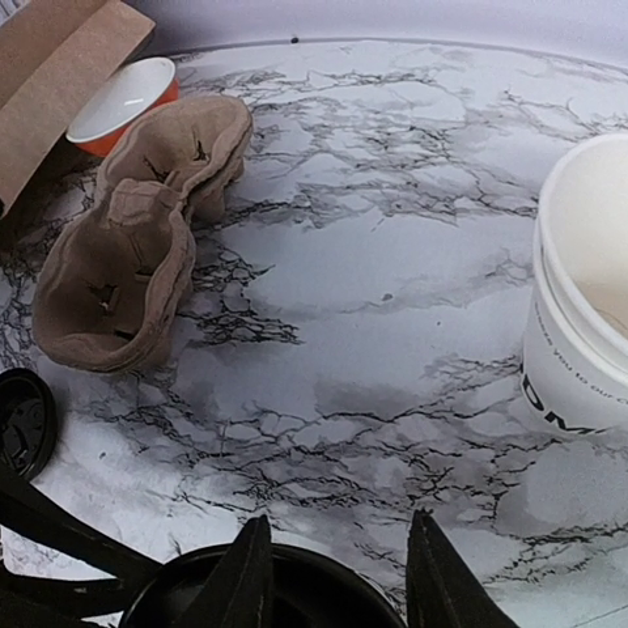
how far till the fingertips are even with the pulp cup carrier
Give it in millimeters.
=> 198 millimetres
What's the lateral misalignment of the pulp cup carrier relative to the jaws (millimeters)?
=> left by 127 millimetres
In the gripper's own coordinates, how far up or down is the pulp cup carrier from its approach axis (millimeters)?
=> up by 5 millimetres
